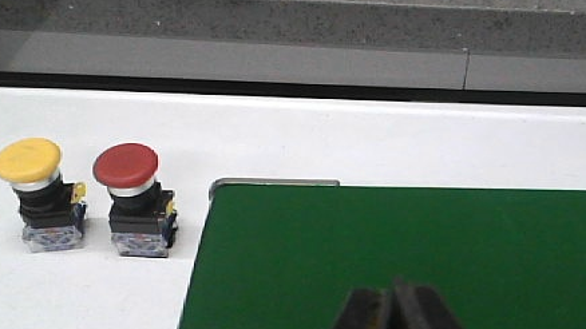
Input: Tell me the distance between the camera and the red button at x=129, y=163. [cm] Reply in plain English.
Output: The camera is 40.7 centimeters from the red button at x=129, y=163.
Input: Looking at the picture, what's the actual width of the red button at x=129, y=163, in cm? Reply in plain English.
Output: Around 3.7 centimeters, I'd say.
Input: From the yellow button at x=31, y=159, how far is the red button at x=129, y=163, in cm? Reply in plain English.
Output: About 6.0 centimeters apart.
